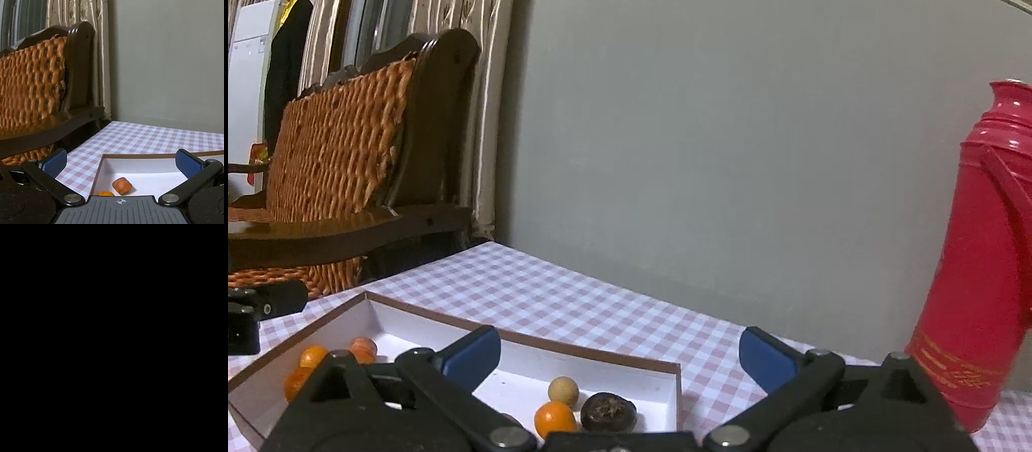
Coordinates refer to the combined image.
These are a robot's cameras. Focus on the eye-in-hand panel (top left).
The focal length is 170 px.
<question>So how far is the white tray at 139,158 from the ridged orange-brown fruit at 121,184? I need it in centimetres. Format: JSON</question>
<answer>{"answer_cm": 7.4}</answer>
<question>Work out how far the ridged orange-brown fruit at 121,184 is from the camera's viewpoint. I need it in centimetres. Format: JSON</question>
<answer>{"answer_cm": 26.0}</answer>
<question>depth check: the white tray at 139,158 vs pixel 200,222, which is farther
Format: JSON</question>
<answer>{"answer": "white tray at 139,158"}</answer>
<question>Range to pixel 151,0? I need it in centimetres. Format: JSON</question>
<answer>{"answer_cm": 52.7}</answer>
